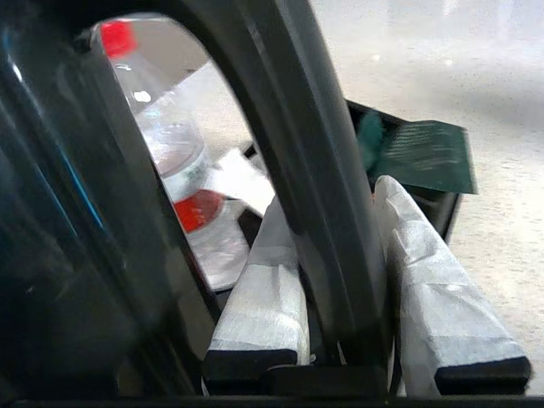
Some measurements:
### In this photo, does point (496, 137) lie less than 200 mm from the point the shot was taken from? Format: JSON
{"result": false}

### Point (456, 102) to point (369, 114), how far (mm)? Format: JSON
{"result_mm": 209}

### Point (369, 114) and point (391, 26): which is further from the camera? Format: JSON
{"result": "point (391, 26)"}

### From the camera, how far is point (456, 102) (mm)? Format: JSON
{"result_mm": 434}

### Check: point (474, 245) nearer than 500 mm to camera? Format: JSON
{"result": true}

